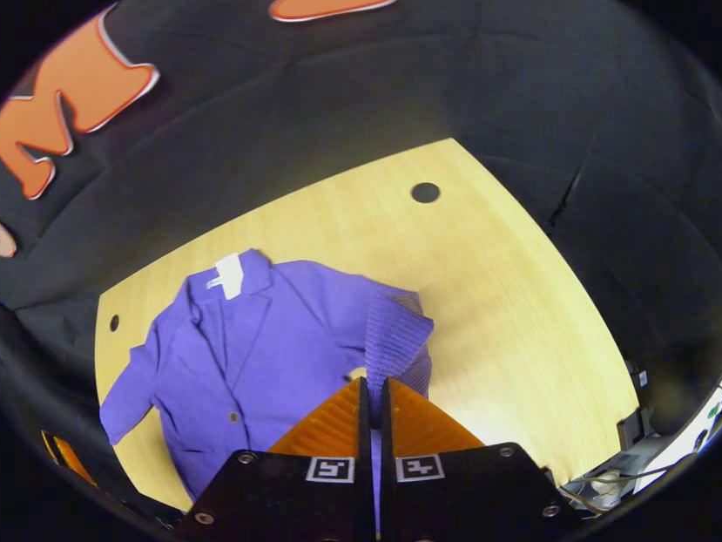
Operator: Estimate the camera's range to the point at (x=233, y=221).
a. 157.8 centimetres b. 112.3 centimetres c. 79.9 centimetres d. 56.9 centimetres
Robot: d.
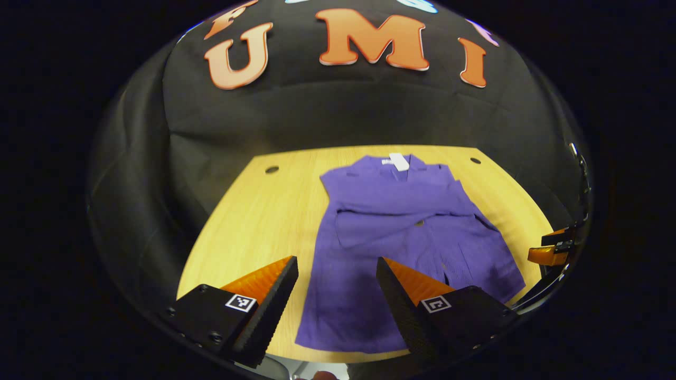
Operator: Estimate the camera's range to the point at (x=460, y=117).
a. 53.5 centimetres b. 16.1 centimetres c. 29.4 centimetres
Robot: a.
